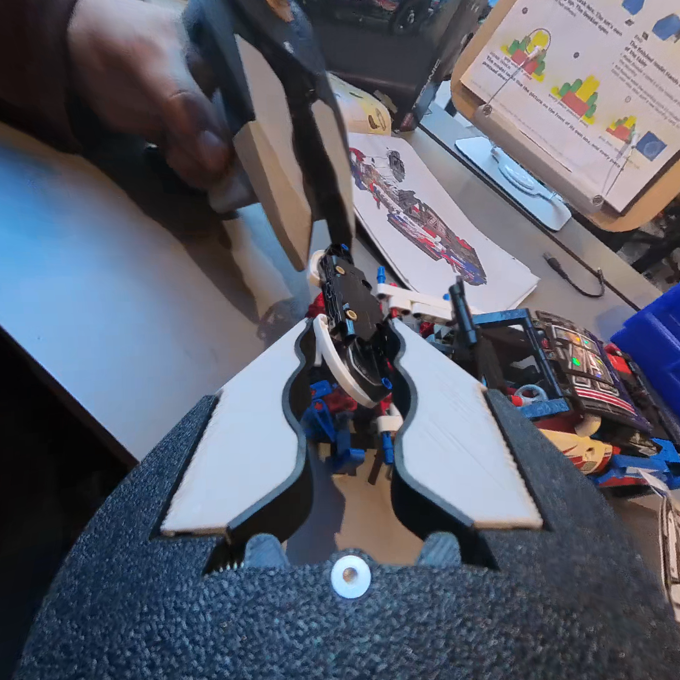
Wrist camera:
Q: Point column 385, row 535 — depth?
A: 16.7 cm
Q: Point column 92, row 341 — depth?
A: 17.0 cm
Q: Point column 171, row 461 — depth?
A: 7.5 cm
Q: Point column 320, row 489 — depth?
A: 16.8 cm
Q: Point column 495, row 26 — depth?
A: 46.5 cm
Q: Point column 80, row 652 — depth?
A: 4.6 cm
